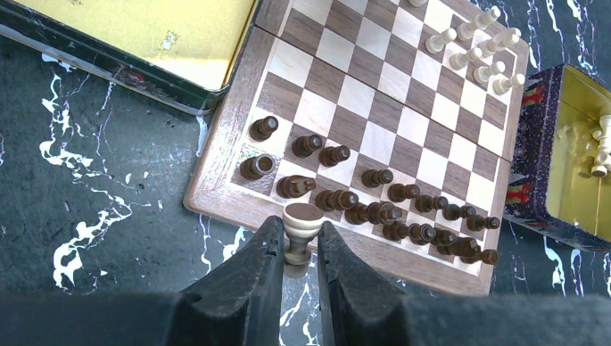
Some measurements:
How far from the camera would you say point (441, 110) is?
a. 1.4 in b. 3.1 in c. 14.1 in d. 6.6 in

c

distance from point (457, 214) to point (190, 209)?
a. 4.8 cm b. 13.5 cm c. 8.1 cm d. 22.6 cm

d

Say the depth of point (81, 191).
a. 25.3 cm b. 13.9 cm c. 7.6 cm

a

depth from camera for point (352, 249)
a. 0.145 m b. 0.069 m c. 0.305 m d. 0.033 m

c

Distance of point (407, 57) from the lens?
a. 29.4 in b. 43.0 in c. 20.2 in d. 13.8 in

d

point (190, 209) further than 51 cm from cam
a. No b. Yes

a

